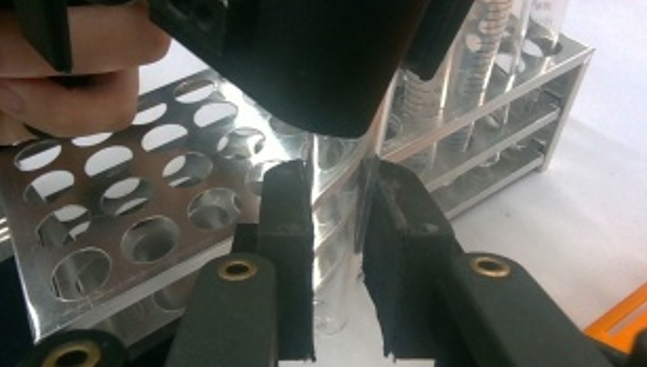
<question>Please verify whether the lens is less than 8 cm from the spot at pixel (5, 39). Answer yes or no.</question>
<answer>no</answer>
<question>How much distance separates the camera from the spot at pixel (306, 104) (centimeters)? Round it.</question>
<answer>7</answer>
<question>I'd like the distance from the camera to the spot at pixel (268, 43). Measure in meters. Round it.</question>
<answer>0.06</answer>
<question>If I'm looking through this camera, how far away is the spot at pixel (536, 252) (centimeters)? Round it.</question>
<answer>22</answer>
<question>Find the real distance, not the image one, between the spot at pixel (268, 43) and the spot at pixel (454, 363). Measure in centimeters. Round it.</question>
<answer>6</answer>
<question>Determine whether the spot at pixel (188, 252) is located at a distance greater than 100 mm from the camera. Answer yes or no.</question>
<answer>yes</answer>
